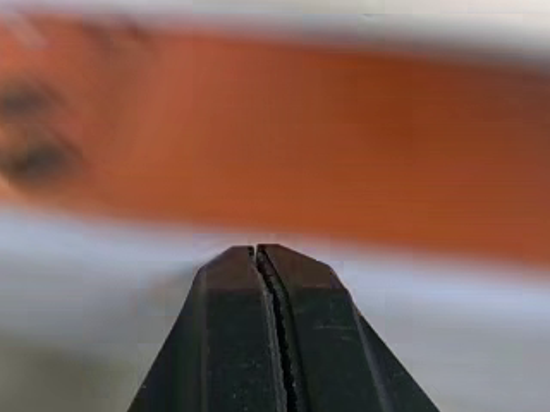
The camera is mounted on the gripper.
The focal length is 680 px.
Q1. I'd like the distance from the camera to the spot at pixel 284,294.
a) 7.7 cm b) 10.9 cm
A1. a)

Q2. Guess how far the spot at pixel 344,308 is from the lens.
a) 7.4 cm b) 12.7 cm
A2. a)

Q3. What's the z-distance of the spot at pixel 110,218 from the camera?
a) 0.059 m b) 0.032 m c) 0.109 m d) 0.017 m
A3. c)

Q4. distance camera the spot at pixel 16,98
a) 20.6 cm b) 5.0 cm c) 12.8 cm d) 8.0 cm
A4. c)

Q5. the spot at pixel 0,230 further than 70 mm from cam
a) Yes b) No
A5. a)

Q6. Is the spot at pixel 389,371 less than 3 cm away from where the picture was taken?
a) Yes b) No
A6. b)

